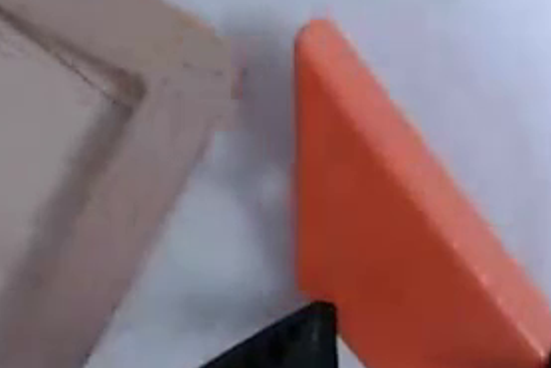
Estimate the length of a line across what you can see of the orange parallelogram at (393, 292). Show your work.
Real size ≈ 2.5 cm
Edge pixels: (340, 333), (484, 223)
Size in the image = √((484 - 340)² + (333 - 223)²) = 181 px
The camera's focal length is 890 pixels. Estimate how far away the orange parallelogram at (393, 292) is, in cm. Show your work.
Depth = focal length × real size / size in the image = 890 × 2.5 / 181 = 12.3 cm
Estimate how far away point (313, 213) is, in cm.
11.3
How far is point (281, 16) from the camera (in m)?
0.12
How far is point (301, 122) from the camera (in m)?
0.11
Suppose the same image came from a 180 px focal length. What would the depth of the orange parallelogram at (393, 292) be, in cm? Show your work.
Depth = focal length × real size / size in the image = 180 × 2.5 / 181 = 2.5 cm
